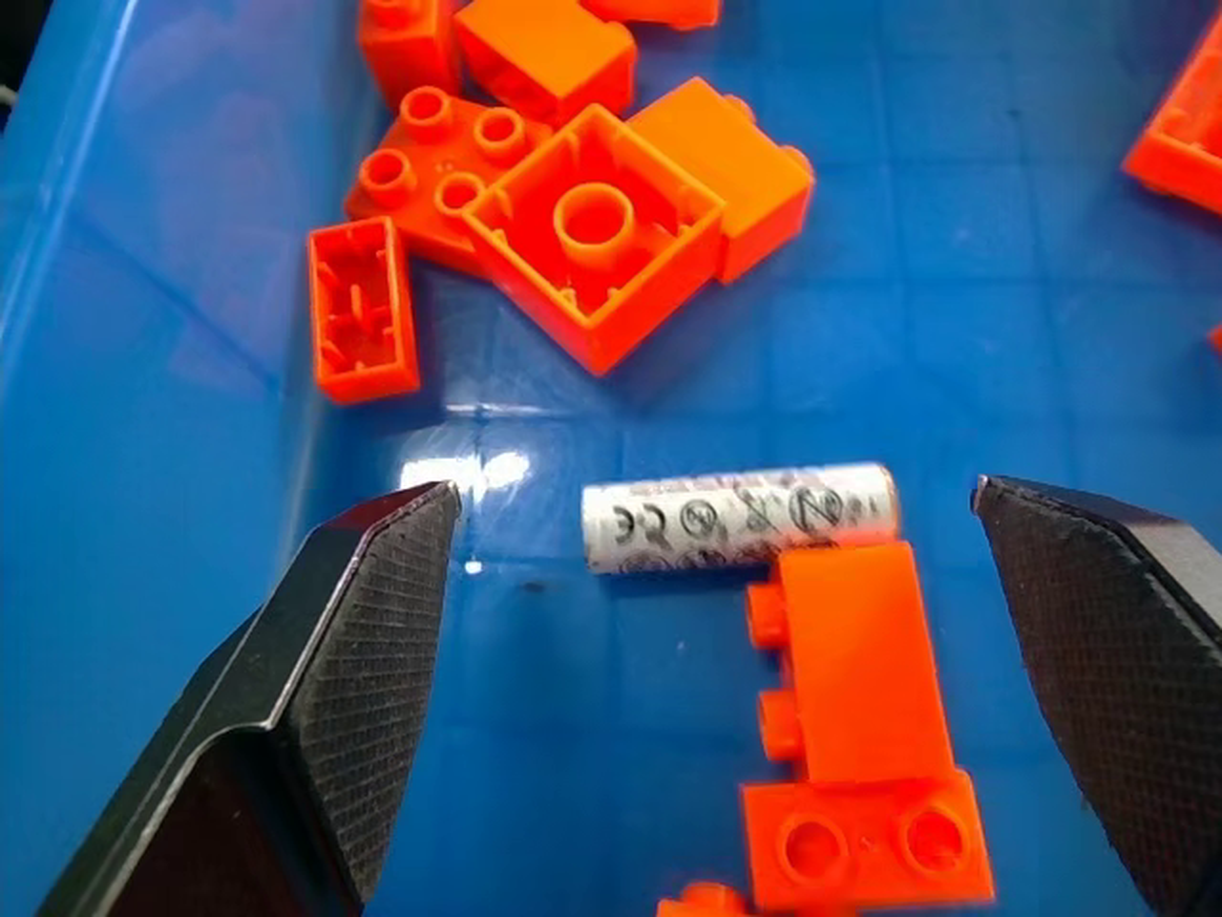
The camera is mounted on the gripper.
The breadth of the battery near <711, 520> is about 1.5cm.
The true length of the battery near <711, 520>, not its pixel size, is 4.9cm.
The range from the camera to the battery near <711, 520> is 11.8cm.
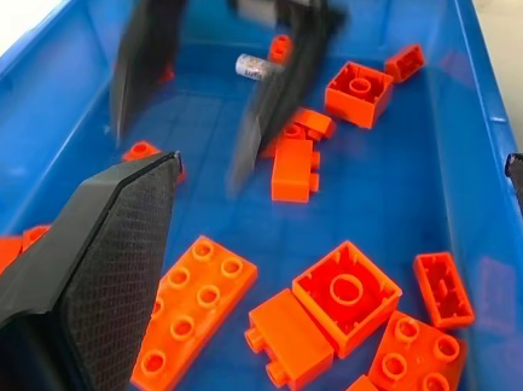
The breadth of the orange brick near <283, 332> is about 2.0cm.
The true length of the orange brick near <283, 332>, not its pixel size, is 3.1cm.
The range from the camera to the large shallow bright-blue plastic bin near <414, 185> is 24.5cm.
